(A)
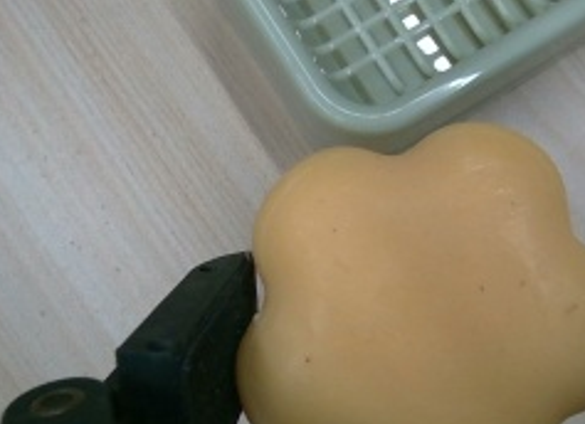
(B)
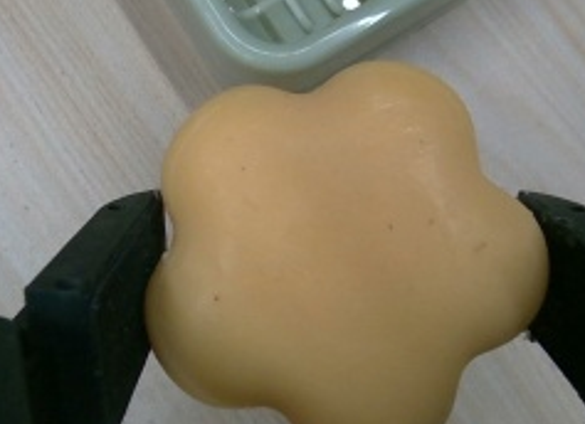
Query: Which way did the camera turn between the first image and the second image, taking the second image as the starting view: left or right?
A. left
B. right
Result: A
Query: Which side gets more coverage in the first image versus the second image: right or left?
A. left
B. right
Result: A
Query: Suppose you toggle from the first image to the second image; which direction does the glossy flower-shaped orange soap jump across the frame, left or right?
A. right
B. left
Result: B
